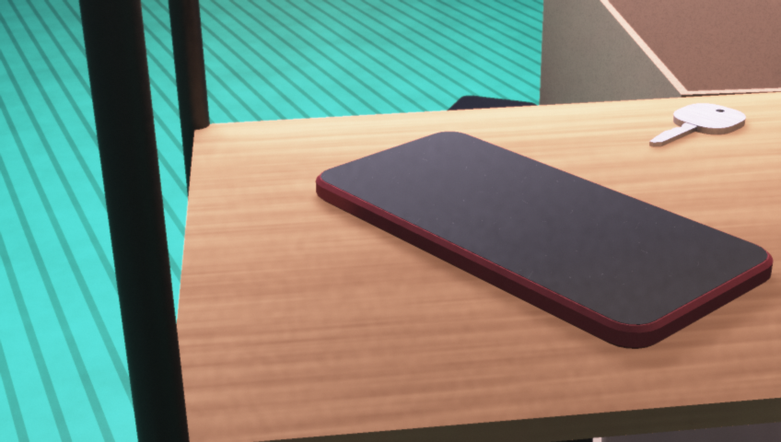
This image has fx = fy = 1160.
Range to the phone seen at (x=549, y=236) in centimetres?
~39.4 cm

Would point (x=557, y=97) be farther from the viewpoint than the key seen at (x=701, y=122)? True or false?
true

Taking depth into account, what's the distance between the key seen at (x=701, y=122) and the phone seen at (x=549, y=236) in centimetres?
~14.4 cm

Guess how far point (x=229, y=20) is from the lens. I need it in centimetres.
~138.0 cm

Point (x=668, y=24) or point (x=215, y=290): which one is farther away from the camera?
point (x=668, y=24)

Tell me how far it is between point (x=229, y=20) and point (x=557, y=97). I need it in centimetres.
~55.9 cm

